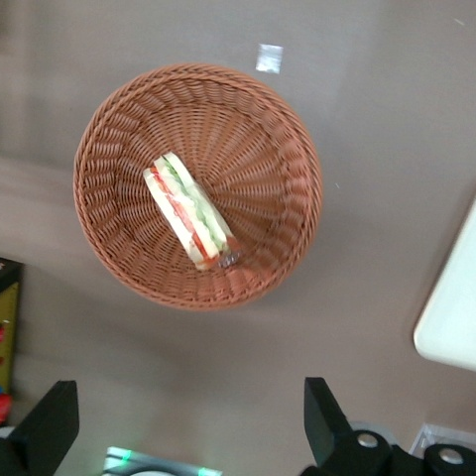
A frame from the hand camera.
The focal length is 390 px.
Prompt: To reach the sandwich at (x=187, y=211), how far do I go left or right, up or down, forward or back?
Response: left: 1.8 cm / up: 4.4 cm / forward: 26.7 cm

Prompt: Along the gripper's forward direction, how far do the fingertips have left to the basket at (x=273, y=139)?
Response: 32.9 cm

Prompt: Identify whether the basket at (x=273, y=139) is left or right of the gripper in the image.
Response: right

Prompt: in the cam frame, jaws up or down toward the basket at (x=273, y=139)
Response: up

